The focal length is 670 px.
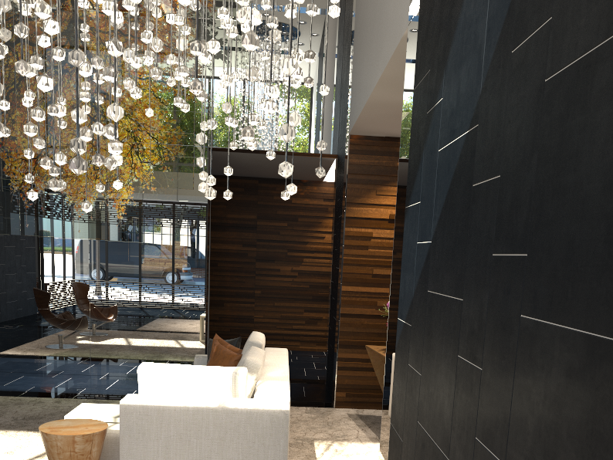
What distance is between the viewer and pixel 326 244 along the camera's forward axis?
11.2 m

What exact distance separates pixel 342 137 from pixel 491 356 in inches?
239

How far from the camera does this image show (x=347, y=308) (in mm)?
6909

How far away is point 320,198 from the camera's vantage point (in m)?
11.3

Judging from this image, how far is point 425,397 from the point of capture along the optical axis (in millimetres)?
2629

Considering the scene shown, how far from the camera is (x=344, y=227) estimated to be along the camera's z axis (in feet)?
22.8

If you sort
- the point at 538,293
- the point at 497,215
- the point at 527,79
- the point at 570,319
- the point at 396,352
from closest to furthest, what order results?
the point at 570,319 < the point at 538,293 < the point at 527,79 < the point at 497,215 < the point at 396,352

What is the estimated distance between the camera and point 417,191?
3166 mm

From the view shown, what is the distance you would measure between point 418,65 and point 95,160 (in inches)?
72.7

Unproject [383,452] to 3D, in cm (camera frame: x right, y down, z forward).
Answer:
(43, 122, 355)

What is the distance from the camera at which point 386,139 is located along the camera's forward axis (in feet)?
22.8

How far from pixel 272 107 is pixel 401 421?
1752 millimetres

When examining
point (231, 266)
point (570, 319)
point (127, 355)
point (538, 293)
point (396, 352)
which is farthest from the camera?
point (231, 266)

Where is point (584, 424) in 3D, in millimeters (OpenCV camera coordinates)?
(546, 375, 1248)

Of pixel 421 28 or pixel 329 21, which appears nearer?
pixel 421 28

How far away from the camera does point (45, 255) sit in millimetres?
8176

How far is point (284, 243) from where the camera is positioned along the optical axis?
1121cm

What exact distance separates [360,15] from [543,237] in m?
5.20

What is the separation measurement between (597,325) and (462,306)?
957 mm

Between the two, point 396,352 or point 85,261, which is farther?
point 85,261

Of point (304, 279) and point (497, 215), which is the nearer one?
point (497, 215)

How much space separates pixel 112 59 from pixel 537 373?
263 inches

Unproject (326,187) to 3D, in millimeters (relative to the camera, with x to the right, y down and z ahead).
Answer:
(324, -668, 11265)
